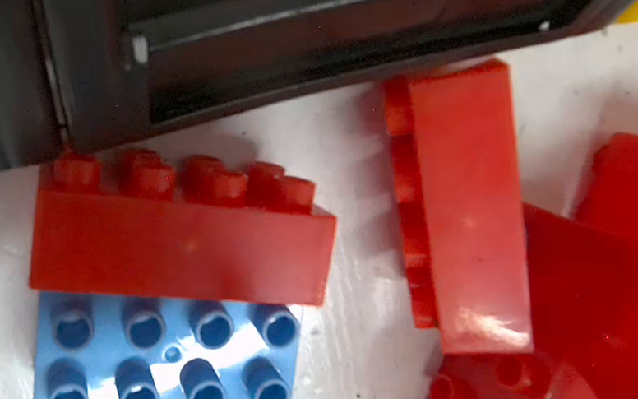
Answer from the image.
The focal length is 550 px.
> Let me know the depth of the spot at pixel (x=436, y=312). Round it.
roughly 15 cm
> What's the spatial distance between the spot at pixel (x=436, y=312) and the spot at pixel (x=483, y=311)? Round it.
roughly 1 cm
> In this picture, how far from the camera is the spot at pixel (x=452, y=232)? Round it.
roughly 14 cm
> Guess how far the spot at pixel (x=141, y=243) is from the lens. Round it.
roughly 11 cm
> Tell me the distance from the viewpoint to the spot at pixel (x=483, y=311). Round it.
roughly 15 cm
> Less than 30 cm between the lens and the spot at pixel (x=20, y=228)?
yes
